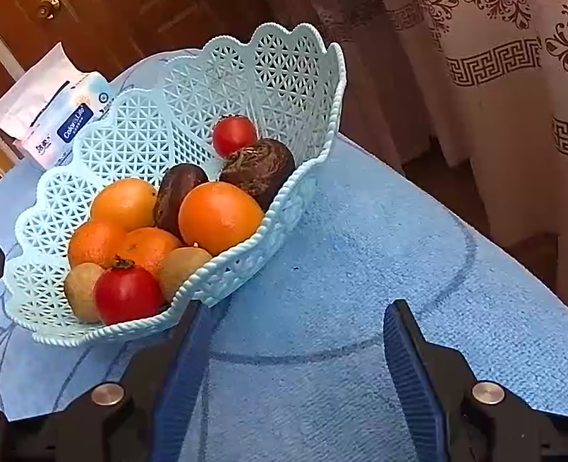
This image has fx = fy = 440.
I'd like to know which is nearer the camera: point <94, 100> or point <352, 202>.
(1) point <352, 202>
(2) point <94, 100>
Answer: (1) point <352, 202>
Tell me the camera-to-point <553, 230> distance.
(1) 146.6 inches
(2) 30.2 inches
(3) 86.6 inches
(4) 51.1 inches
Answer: (2) 30.2 inches
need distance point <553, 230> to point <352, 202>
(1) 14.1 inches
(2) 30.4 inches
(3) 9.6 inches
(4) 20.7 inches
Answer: (2) 30.4 inches
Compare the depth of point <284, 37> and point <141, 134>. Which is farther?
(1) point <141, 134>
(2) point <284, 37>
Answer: (1) point <141, 134>
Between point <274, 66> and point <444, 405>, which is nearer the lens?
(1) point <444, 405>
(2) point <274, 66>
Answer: (1) point <444, 405>
